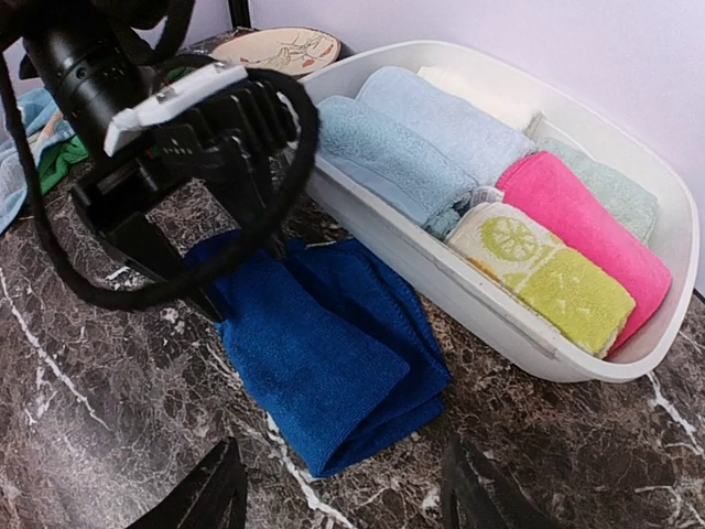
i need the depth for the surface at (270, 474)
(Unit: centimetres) approximately 20.4 cm
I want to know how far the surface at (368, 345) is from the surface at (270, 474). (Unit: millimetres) approximately 102 mm
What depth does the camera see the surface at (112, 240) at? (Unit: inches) approximately 5.7 in
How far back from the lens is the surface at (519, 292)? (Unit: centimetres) approximately 20.1 cm
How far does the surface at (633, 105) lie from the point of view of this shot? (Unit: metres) approximately 0.269 m
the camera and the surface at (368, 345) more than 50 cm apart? no
